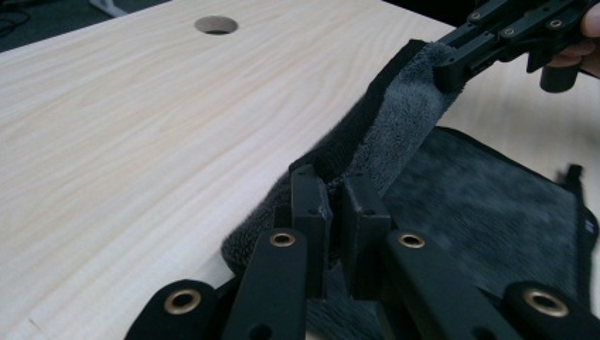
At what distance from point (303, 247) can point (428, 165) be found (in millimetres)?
199

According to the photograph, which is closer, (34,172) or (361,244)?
(361,244)

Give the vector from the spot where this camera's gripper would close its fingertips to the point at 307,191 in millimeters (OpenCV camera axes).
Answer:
(-7, -1, -27)

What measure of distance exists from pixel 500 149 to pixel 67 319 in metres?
0.329

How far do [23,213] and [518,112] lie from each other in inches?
16.55

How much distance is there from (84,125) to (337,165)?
0.221m

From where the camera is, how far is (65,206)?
18.5 centimetres

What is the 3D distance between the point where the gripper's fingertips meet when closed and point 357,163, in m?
0.016

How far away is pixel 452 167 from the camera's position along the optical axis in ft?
0.788

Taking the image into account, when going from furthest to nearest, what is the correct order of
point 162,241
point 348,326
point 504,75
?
point 504,75 → point 162,241 → point 348,326

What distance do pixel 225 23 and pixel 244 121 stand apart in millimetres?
185

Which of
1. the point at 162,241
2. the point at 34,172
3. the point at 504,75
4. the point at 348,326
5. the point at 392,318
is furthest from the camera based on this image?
the point at 504,75

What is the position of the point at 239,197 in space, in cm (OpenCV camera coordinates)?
(-4.0, 1.8, 20.4)

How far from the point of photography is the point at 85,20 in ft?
5.615

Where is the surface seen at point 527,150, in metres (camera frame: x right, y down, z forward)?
(0.205, -0.018, 0.276)

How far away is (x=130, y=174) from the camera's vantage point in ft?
0.676

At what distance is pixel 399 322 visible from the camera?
63 mm

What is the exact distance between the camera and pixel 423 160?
24.1 cm

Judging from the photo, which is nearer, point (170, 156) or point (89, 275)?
point (89, 275)

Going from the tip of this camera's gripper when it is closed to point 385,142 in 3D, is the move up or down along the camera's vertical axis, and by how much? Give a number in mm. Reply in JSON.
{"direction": "up", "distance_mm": 20}

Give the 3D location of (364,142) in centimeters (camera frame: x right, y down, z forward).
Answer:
(2.3, -1.0, 11.2)

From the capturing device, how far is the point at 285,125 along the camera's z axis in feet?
0.842

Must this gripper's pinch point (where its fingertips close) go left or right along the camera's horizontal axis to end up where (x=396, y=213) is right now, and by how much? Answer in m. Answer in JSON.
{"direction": "right", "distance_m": 0.055}

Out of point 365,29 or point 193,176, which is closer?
point 193,176

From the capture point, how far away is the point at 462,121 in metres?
0.293

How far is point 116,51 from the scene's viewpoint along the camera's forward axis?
299mm

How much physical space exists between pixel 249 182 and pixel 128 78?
161mm
